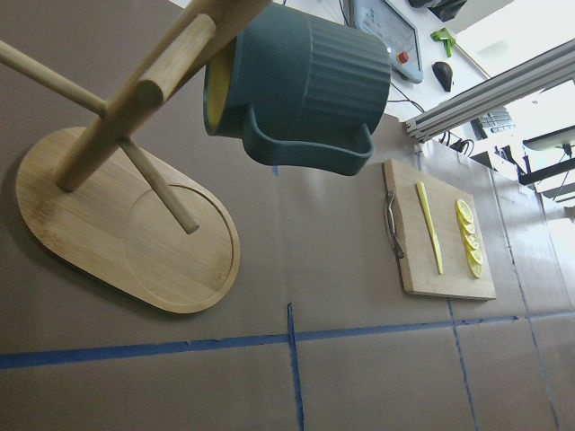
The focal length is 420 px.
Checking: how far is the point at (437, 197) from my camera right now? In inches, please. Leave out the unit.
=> 33
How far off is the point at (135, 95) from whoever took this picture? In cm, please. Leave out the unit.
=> 24
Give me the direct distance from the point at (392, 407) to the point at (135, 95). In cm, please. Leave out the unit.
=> 52
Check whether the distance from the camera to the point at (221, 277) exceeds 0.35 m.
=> yep
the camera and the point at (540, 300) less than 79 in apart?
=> yep
